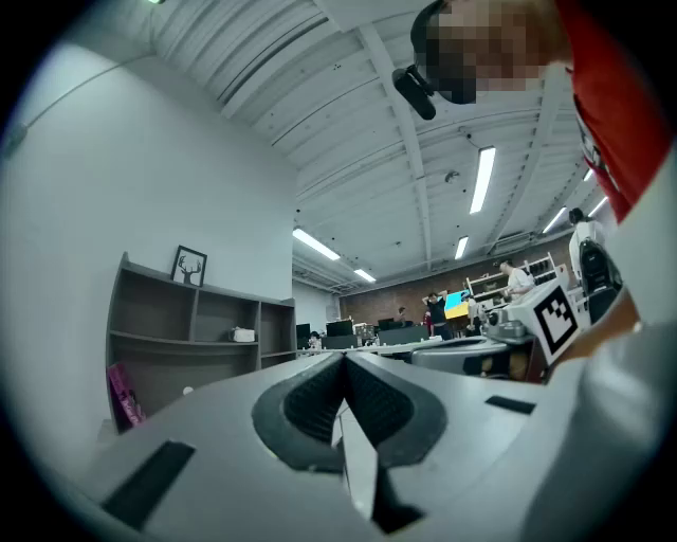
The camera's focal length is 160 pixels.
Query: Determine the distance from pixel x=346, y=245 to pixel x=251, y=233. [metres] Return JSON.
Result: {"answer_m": 2.61}
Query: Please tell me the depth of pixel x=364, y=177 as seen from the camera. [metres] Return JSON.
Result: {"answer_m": 1.95}
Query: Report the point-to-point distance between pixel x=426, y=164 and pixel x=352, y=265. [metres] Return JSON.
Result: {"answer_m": 2.94}
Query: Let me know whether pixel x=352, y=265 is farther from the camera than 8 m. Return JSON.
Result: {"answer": false}
